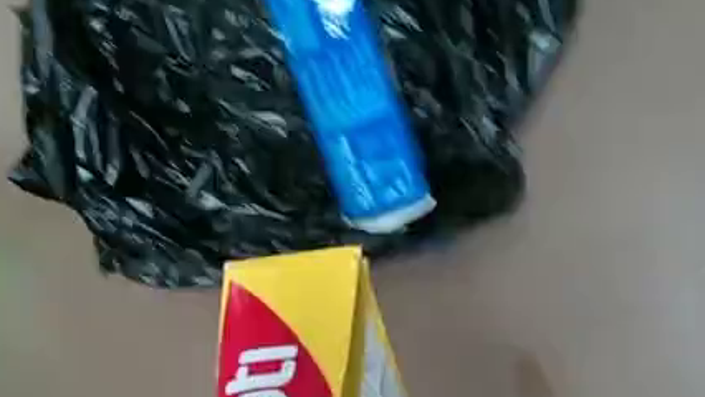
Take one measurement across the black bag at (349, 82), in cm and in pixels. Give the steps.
True span ≈ 34.8 cm
Edge pixels: (23, 82), (541, 82)
Span in the image = 541 − 23 = 518 px
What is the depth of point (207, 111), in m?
0.467
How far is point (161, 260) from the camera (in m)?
0.461
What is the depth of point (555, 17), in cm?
36.0
